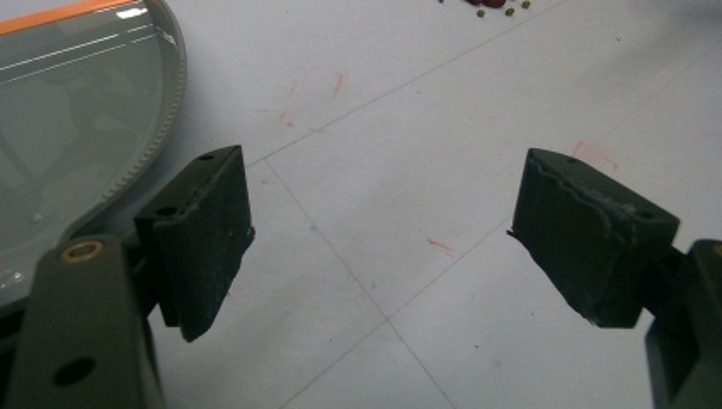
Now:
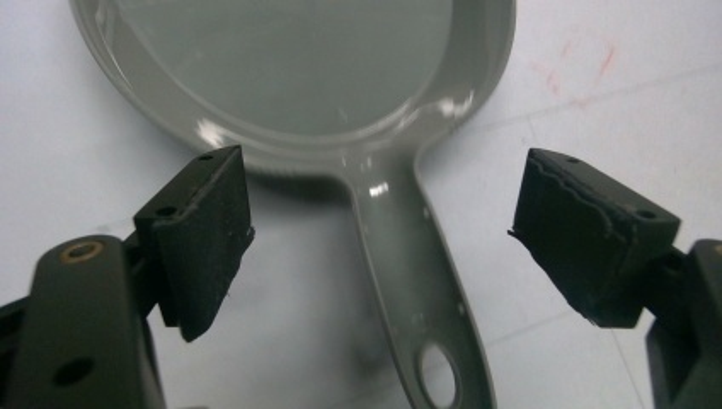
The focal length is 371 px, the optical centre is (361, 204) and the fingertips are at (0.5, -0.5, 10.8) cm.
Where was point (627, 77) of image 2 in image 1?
[362, 95]
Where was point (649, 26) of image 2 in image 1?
[371, 49]
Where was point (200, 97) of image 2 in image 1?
out of view
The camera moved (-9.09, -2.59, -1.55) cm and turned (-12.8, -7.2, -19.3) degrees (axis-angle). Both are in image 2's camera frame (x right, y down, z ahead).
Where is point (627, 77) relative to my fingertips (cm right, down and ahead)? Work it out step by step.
Same point in image 1: (362, 95)
Lens distortion: small
Corrected for the turn = (362, 95) rotated by (12.8, 7.2, 19.3) degrees = (466, 12)
Shift in x = 466 - 627 = -161 px
Pixels from centre = 466 - 361 = 105 px
Depth = (focal length · move right - pixels from centre · move ahead) / shift = (371 · (-9.09) - 105 · (-1.55)) / (-161) = (-3372.39 - (-162.75)) / (-161) = -3209.64 / (-161) = 19.9 cm
Right of the camera ≈ 14.5 cm
Down from the camera ≈ -6.9 cm
From the fingertips = (right, down, depth) - fingertips = (14.5, -6.9, 19.9) - (0.5, -0.5, 10.8) = (14.0, -6.4, 9.1) cm
Between the fingers? no
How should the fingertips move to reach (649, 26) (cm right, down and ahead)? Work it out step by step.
Same point in image 1: (371, 49)
Lens distortion: small
Corrected for the turn = (371, 49) rotated by (12.8, 7.2, 19.3) degrees = (496, -41)
Shift in x = 496 - 649 = -153 px
Pixels from centre = 496 - 361 = 135 px
Depth = (focal length · move right - pixels from centre · move ahead) / shift = (371 · (-9.09) - 135 · (-1.55)) / (-153) = (-3372.39 - (-209.25)) / (-153) = -3163.14 / (-153) = 20.7 cm
Right of the camera ≈ 16.3 cm
Down from the camera ≈ -10.1 cm
From the fingertips = (right, down, depth) - fingertips = (16.3, -10.1, 20.7) - (0.5, -0.5, 10.8) = (15.8, -9.6, 9.9) cm
Between the fingers? no
